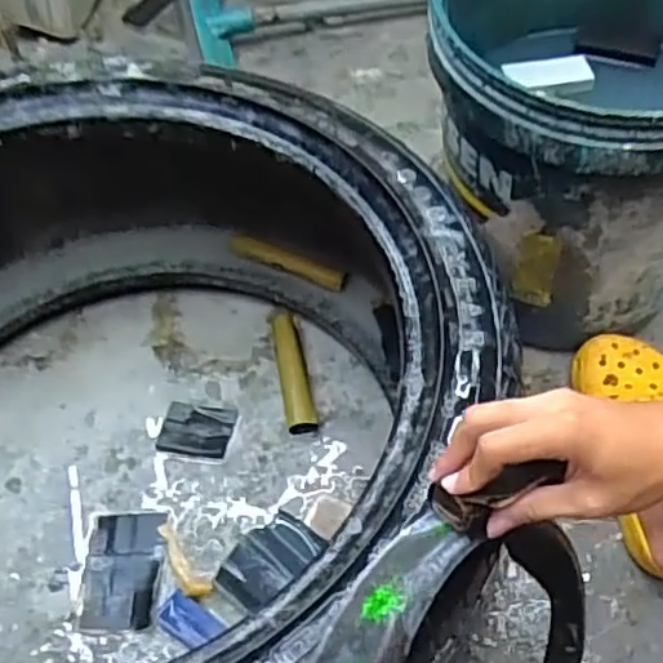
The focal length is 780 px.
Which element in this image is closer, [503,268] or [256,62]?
[503,268]

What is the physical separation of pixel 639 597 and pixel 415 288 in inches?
14.06

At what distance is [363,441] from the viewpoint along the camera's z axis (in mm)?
803

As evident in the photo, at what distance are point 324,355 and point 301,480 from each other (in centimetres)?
16.2

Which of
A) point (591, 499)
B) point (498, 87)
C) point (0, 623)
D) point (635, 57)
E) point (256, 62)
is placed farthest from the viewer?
point (256, 62)

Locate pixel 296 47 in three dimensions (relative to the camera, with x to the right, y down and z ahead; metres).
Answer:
(-0.042, -0.389, 1.213)

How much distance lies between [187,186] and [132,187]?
0.201 ft

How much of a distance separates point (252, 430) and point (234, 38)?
0.620 m

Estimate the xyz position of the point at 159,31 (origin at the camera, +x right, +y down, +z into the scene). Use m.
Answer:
(-0.239, -0.415, 1.256)

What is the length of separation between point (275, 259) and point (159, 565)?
361 millimetres

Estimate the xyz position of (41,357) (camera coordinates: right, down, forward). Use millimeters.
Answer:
(-314, 37, 901)

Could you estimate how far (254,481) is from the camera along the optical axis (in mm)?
780

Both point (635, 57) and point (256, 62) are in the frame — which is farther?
point (256, 62)

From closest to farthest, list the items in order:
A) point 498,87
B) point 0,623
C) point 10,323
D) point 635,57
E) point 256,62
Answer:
point 498,87 < point 0,623 < point 635,57 < point 10,323 < point 256,62

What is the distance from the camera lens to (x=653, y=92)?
790 millimetres

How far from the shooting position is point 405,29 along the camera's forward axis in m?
1.200

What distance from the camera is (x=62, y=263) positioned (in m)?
0.935

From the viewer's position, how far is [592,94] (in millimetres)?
792

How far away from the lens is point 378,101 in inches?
44.47

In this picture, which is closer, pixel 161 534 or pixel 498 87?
pixel 498 87

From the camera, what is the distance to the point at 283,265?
2.972ft

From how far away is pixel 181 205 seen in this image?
917 millimetres

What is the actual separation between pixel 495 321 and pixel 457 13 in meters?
0.359
